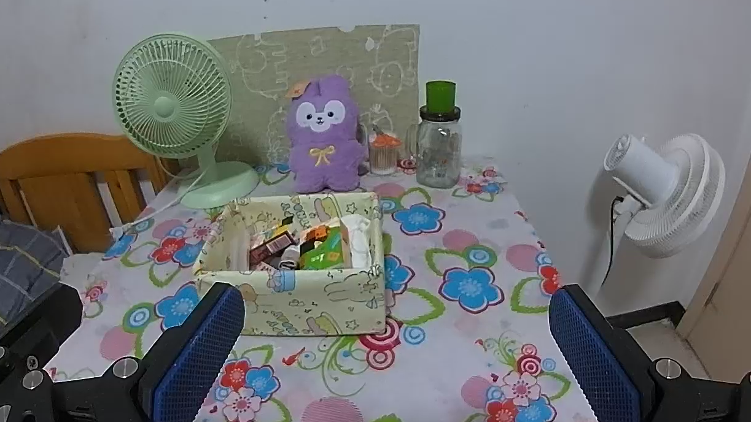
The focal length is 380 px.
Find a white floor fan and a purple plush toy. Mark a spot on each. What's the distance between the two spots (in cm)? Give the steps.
White floor fan: pixel (665, 199), depth ≈ 64.6 cm
Purple plush toy: pixel (323, 146), depth ≈ 66.5 cm
Difference in the image plane ≈ 70.0 cm
Depth difference = 66.5 - 64.6 = 1.9 cm
Total distance = sqrt(difference in the image plane^2 + depth difference^2) = sqrt(70.0^2 + 1.9^2) = 70.0 cm
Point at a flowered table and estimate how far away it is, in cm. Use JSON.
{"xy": [460, 349], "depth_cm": 37.3}
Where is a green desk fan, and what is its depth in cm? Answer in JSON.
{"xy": [177, 116], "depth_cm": 52.3}
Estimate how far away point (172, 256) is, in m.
0.509
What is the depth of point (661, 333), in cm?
112.4
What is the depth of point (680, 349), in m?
1.036
